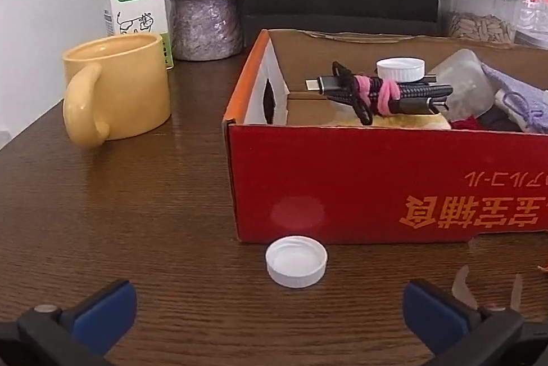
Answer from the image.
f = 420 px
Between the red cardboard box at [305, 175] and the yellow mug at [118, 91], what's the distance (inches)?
Around 8.1 inches.
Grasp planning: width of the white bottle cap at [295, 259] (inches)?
Around 1.2 inches.
